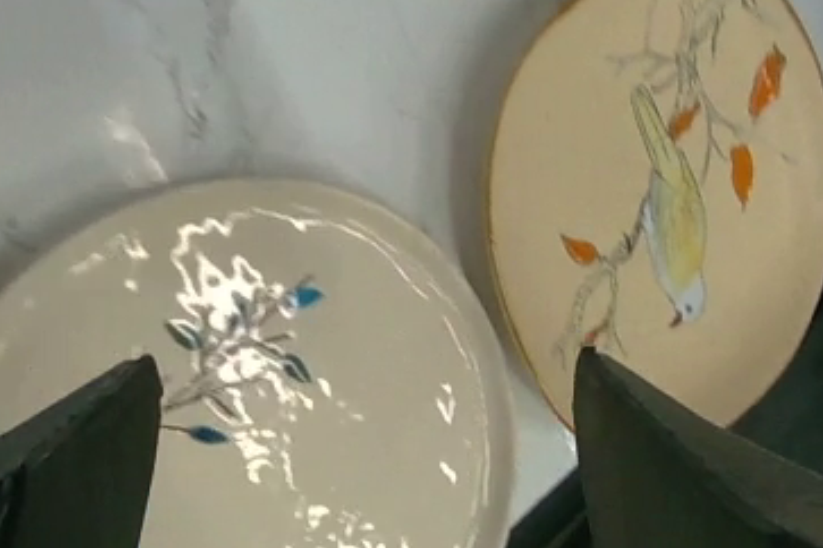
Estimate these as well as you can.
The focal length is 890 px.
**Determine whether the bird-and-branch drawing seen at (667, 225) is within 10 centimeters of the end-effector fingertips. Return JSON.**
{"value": false}

